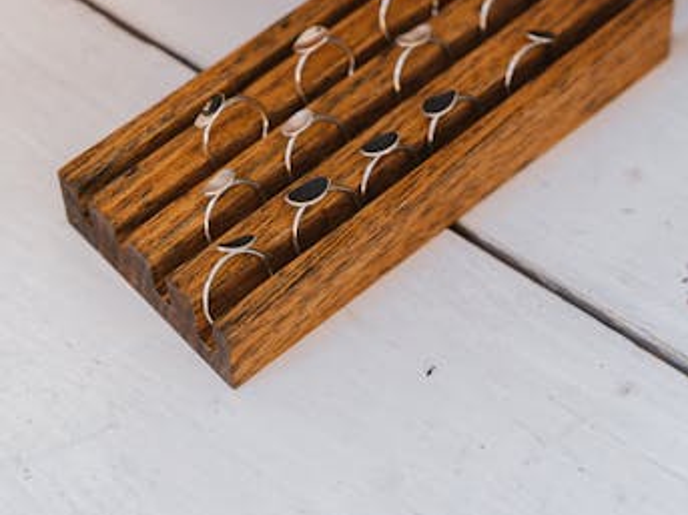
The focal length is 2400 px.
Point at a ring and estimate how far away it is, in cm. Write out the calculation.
Position in the image: (223, 259)
Edges: (203, 313), (251, 237)
Size in pixels = √((251 - 203)² + (313 - 237)²) = 90 px
Real size ≈ 2.3 cm
Depth = focal length × real size / size in pixels = 2400 × 2.3 / 90 = 61.3 cm
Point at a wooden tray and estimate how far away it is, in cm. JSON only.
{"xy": [368, 103], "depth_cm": 65.9}
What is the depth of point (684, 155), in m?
0.675
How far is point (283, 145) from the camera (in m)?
0.646
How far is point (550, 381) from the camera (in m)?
0.626
